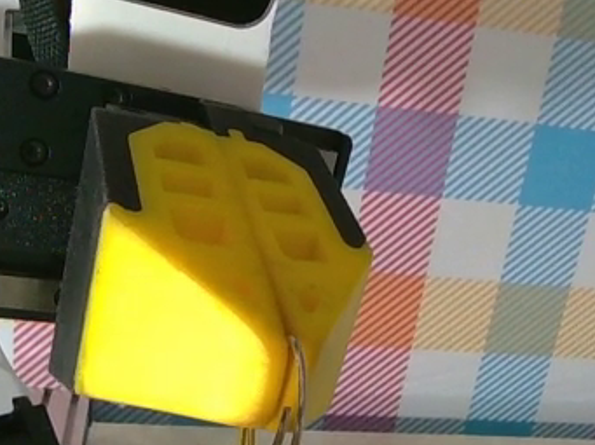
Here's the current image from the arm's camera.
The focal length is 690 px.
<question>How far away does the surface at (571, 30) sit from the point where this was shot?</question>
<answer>73.0 cm</answer>
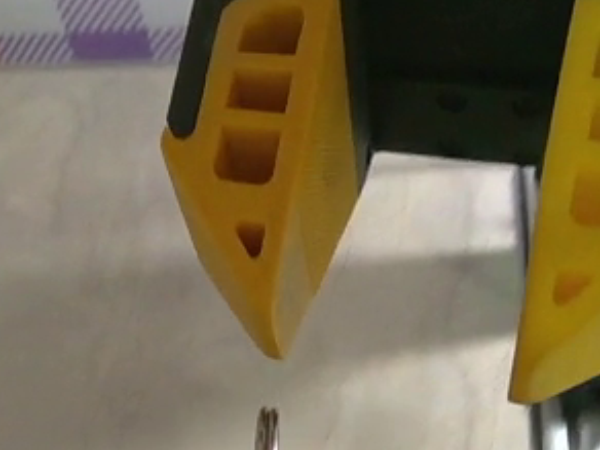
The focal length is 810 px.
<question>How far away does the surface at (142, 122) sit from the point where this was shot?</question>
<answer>68.9 cm</answer>
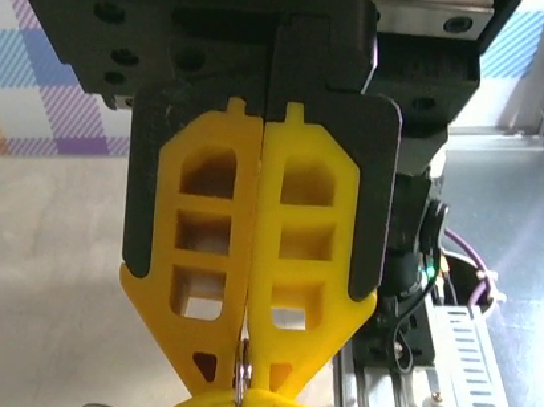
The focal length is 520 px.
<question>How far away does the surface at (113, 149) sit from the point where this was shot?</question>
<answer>83.7 cm</answer>
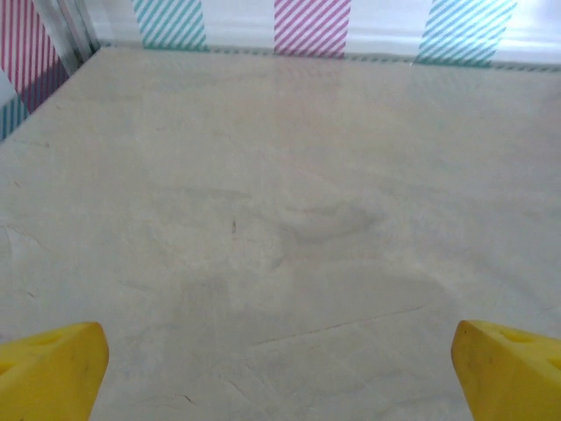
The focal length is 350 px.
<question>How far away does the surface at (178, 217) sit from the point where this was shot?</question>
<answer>24.3 cm</answer>
